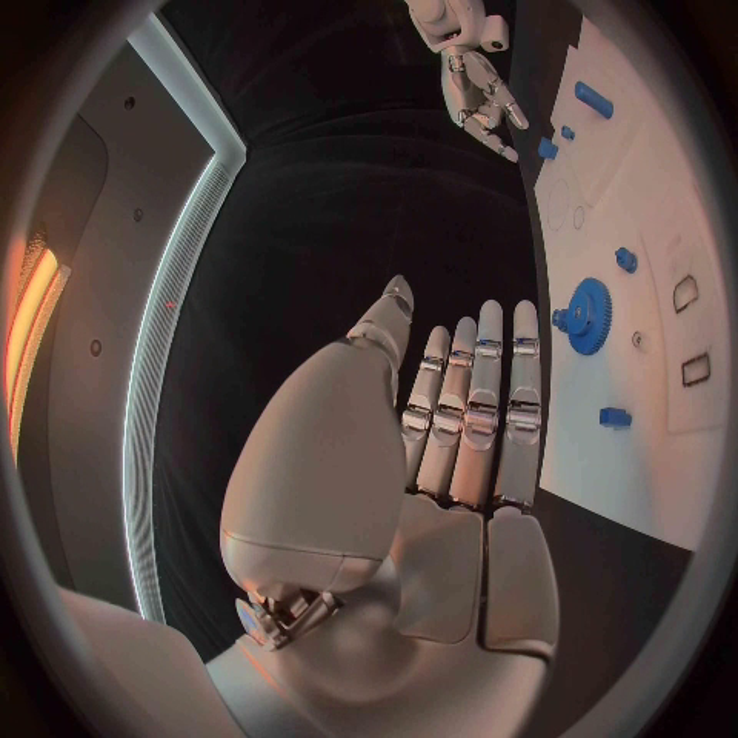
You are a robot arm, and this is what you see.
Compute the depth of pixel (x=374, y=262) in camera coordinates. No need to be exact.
64 centimeters

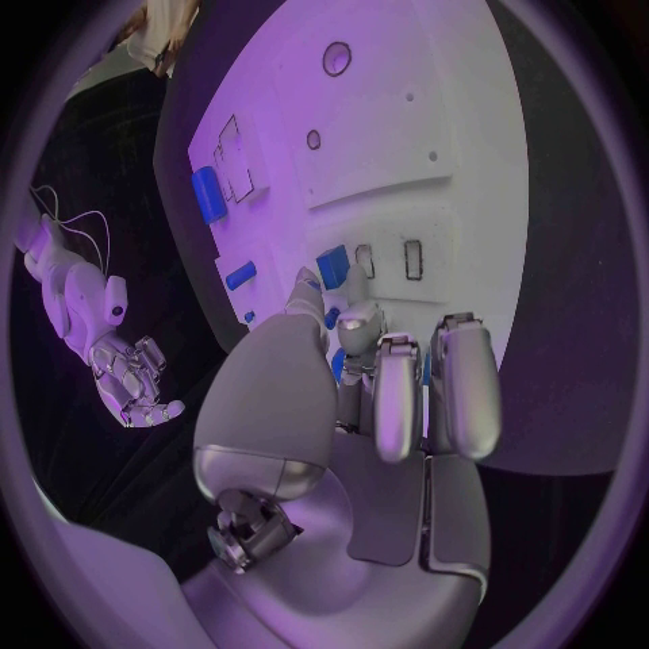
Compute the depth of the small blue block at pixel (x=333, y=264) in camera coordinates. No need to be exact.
13 centimeters

